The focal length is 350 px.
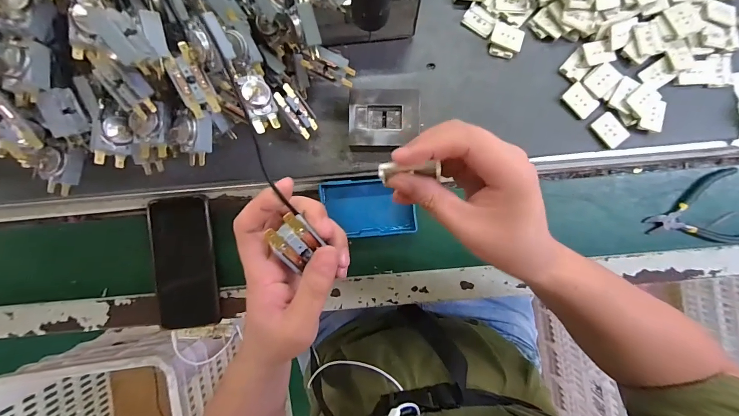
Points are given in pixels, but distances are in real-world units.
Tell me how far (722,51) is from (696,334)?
12.92 inches

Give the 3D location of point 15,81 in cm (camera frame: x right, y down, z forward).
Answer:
(-27.1, -9.6, 26.5)

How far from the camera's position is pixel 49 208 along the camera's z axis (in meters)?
0.444

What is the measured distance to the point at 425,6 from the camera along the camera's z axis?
419 millimetres

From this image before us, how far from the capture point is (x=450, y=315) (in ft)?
1.733

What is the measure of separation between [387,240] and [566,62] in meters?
0.299

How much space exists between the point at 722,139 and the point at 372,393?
50.5 cm

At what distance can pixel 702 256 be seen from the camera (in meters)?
0.429

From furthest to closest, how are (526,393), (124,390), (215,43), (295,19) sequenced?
(124,390)
(526,393)
(295,19)
(215,43)

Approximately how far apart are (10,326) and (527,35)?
0.725 m

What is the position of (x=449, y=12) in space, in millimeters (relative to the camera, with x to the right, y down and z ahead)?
(96, -234, 416)

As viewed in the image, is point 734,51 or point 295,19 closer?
point 295,19

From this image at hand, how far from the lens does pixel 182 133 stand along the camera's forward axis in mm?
300

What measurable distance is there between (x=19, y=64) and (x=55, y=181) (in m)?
0.101

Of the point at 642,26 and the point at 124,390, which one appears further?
the point at 124,390

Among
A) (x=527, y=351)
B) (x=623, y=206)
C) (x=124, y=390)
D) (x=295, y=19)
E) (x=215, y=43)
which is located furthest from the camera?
(x=124, y=390)

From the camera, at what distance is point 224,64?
0.948 feet

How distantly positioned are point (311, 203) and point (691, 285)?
0.983 meters

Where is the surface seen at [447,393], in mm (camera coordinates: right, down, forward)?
(82, 195, 365)

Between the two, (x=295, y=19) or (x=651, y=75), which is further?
(x=651, y=75)

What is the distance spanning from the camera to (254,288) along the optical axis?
22.8 cm

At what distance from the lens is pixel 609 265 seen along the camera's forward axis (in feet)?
1.412

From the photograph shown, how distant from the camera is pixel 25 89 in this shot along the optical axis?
269 millimetres
